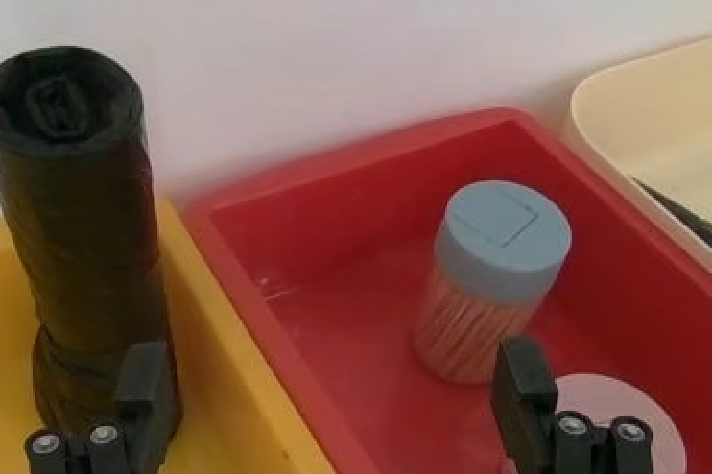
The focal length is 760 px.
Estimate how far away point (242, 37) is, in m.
0.285
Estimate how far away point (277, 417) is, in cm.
24.6
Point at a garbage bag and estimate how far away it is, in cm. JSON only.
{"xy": [75, 246], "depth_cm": 20.4}
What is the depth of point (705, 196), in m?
0.456
